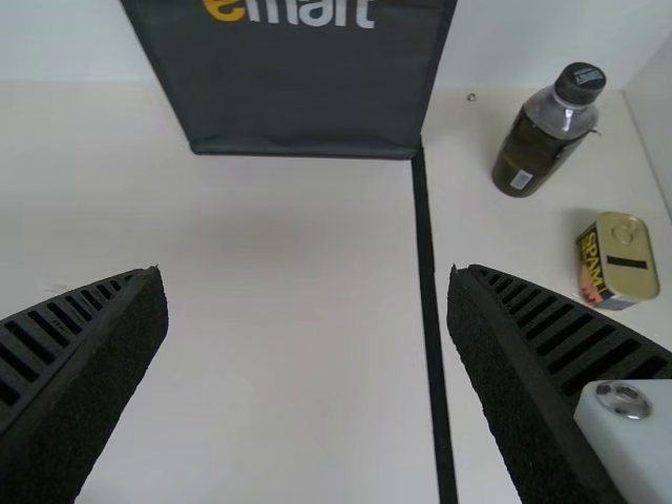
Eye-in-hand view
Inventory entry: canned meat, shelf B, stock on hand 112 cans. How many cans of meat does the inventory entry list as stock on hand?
112 cans
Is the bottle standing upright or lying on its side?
Standing upright
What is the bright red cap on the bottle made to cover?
The cap is black, not red; it covers the bottle's mouth
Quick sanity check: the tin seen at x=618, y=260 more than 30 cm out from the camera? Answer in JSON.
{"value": true}
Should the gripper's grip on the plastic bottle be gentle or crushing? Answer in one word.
Gentle
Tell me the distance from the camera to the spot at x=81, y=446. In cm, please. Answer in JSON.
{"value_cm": 7.4}
